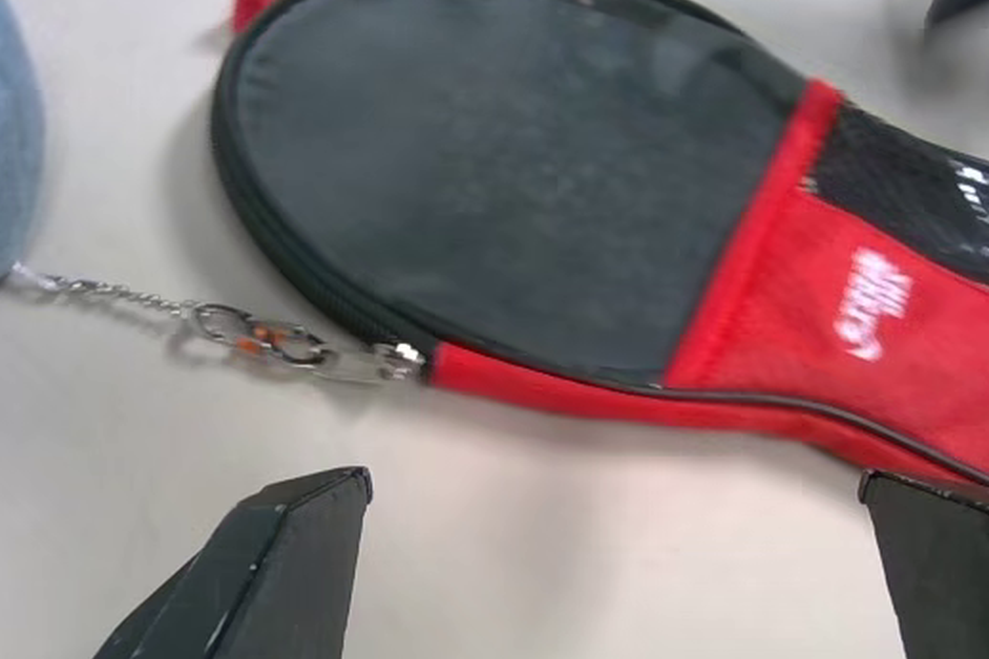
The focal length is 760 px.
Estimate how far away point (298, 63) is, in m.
0.201
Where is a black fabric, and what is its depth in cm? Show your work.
Location: (522, 153)
Endpoints: (266, 21), (720, 248)
Size in the image = sqrt((720 - 266)^2 + (248 - 21)^2) = 508 px
Actual size: about 14.0 cm
Depth = focal length * actual size / size in the image = 760 * 14.0 / 508 = 20.9 cm
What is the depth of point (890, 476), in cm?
10.0
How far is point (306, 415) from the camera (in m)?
0.176
